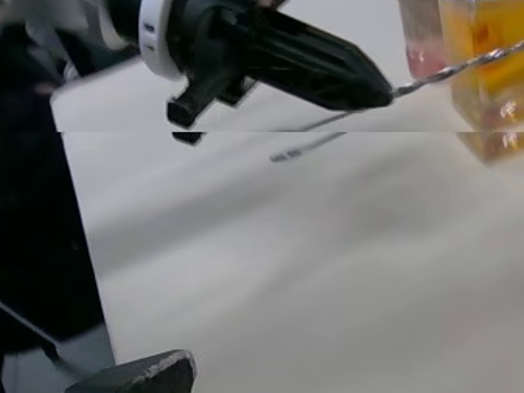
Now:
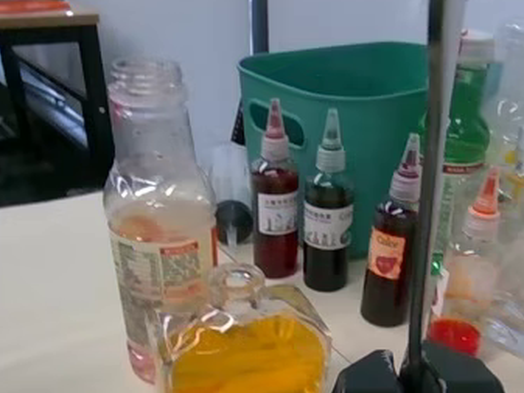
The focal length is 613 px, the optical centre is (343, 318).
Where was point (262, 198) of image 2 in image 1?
out of view
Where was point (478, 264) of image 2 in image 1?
out of view
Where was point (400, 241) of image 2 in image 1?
out of view
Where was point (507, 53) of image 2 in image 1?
out of view
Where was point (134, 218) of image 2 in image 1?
out of view
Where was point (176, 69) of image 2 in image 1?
out of view
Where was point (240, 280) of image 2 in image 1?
out of view
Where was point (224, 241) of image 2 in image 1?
out of view
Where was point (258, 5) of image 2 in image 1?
out of view
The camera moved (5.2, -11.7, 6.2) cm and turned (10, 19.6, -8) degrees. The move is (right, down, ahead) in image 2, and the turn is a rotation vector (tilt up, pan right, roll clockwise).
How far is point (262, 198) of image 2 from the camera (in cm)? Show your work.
In image 1: out of view, so can't triangulate
Estimated depth: about 49.3 cm
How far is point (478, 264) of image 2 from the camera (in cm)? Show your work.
In image 1: out of view, so can't triangulate
Estimated depth: about 40.8 cm
